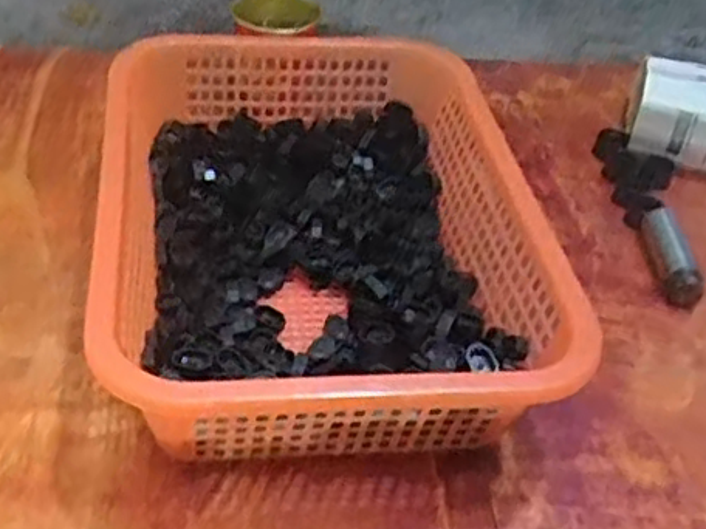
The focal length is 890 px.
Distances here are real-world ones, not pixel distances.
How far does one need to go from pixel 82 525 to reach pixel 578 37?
2.136 ft

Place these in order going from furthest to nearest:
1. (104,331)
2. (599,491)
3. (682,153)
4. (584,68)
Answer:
(584,68) > (682,153) > (599,491) > (104,331)

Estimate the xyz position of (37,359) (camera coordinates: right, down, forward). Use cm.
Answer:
(-18.3, 5.5, 50.7)

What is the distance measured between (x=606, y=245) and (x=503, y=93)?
20.7 centimetres

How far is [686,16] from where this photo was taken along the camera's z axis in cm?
83.4

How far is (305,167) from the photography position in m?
0.625

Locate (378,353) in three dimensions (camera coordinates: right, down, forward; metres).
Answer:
(0.014, 0.050, 0.509)

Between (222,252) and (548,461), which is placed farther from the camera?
(222,252)

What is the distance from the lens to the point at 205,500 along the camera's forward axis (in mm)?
450

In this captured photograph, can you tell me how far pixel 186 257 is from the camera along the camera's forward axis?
1.823 ft

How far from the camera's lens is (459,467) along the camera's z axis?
48.9 centimetres

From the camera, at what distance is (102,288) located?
44.1 cm

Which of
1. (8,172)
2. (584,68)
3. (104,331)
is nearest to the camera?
(104,331)

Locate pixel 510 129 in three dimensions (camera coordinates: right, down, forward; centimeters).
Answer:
(12.7, -11.0, 72.8)

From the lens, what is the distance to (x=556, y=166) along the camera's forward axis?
68.9 cm

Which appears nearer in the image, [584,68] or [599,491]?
[599,491]

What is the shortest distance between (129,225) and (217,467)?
15.6 centimetres

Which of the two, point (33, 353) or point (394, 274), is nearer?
point (33, 353)

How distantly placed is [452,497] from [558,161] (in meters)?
0.314

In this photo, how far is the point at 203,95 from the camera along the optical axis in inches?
25.13

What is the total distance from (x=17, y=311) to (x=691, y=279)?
1.413ft

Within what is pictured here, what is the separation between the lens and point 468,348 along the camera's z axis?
50.1 centimetres

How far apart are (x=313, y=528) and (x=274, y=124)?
1.052 ft
